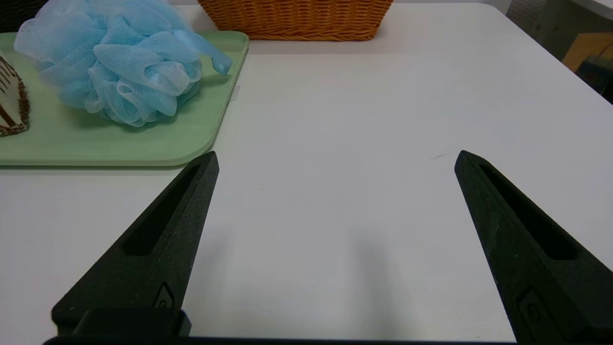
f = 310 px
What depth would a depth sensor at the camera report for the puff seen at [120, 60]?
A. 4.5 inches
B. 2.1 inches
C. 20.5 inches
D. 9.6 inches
D.
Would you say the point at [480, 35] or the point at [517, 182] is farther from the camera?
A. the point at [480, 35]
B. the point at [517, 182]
A.
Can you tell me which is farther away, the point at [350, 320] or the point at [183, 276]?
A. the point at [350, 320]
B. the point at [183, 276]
A.
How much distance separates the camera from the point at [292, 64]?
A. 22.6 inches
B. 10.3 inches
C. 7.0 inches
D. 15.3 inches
D.
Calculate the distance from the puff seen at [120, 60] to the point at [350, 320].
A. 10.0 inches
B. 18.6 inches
A.
